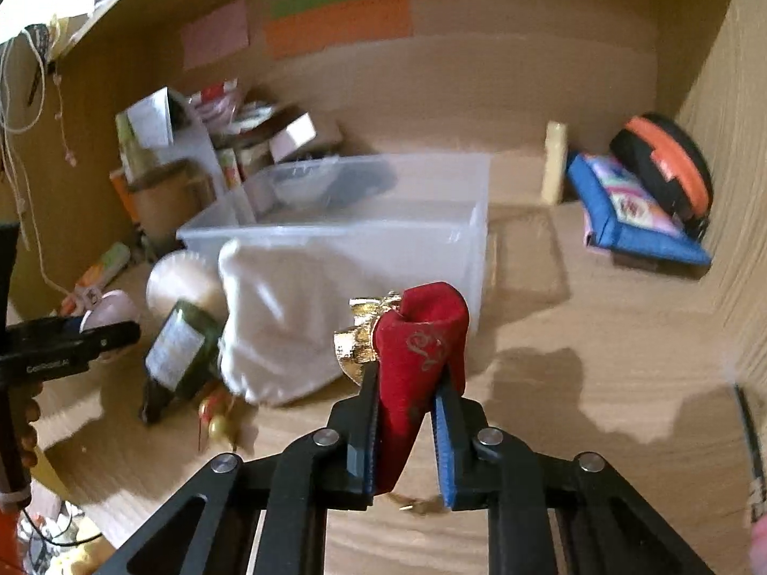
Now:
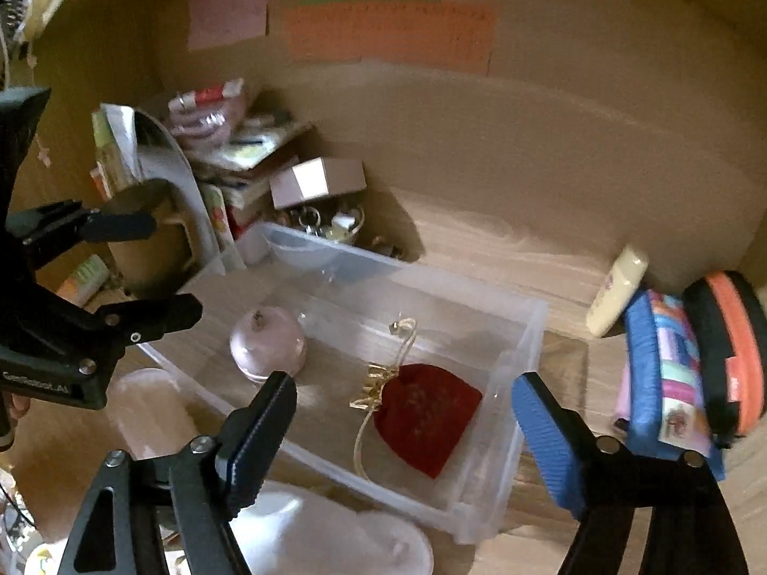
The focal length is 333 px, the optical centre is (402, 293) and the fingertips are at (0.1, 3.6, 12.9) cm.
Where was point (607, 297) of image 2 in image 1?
[548, 167]
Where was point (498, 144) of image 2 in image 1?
[432, 81]
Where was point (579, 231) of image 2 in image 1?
[512, 129]
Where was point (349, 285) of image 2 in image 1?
[342, 209]
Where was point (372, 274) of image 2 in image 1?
[359, 198]
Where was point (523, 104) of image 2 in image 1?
[442, 49]
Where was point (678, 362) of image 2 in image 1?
[616, 177]
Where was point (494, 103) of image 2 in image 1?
[422, 53]
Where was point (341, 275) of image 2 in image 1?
[335, 201]
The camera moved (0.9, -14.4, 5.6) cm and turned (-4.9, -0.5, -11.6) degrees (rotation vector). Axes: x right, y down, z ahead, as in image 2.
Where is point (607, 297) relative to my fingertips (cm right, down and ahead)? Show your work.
In image 1: (548, 167)
Lens distortion: too large to triangulate
Depth by eye ≈ 27.5 cm
Right of the camera ≈ 19.6 cm
Down from the camera ≈ 0.4 cm
From the fingertips = (right, down, depth) - fingertips = (19.6, 0.4, 27.5) - (0.1, 3.6, 12.9) = (19.5, -3.2, 14.6) cm
If I closed now, would that point be between the fingertips? no
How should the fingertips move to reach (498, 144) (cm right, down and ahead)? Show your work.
In image 1: (432, 81)
Lens distortion: too large to triangulate
Depth by eye ≈ 26.9 cm
Right of the camera ≈ 8.6 cm
Down from the camera ≈ -13.4 cm
From the fingertips = (right, down, depth) - fingertips = (8.6, -13.4, 26.9) - (0.1, 3.6, 12.9) = (8.5, -17.0, 14.0) cm
If I closed now, would that point be between the fingertips? no
